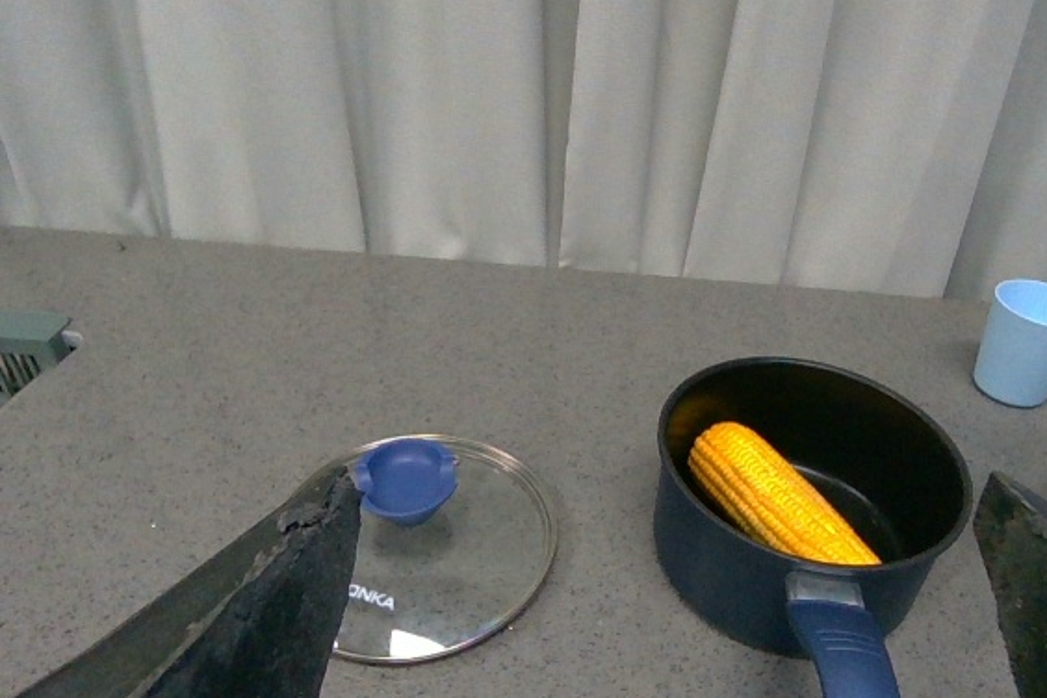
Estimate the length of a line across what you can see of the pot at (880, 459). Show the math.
Physical span ≈ 13.3 cm
Edges: (656, 546), (916, 592)
Span in pixels = √((916 − 656)² + (592 − 546)²) = 264 px
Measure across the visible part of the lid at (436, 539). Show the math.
Physical span ≈ 12.2 cm
Edges: (419, 435), (456, 653)
Span in pixels = √((456 − 419)² + (653 − 435)²) = 221 px
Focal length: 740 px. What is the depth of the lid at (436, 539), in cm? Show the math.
Distance from the camera = focal length × physical span ÷ span in pixels = 740 × 12.2 ÷ 221 = 40.9 cm
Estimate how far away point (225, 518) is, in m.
0.445
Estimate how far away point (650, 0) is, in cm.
59.4
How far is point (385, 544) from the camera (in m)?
0.429
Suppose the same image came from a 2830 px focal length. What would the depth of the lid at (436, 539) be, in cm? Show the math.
Distance from the camera = focal length × physical span ÷ span in pixels = 2830 × 12.2 ÷ 221 = 156.2 cm
